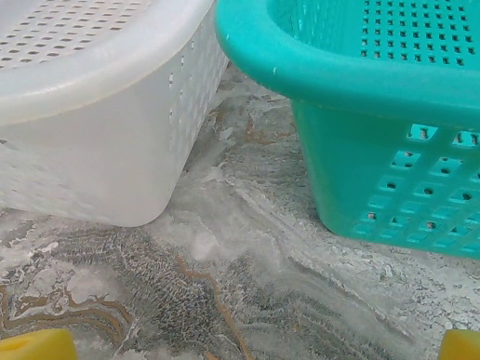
With x growing to the right, is centre_x minus the white basket at pixel x=81, y=89's x greater than zero? -> Yes.
Which edge of the photo, left or right, is the white basket at pixel x=81, y=89 farther from? -> Right.
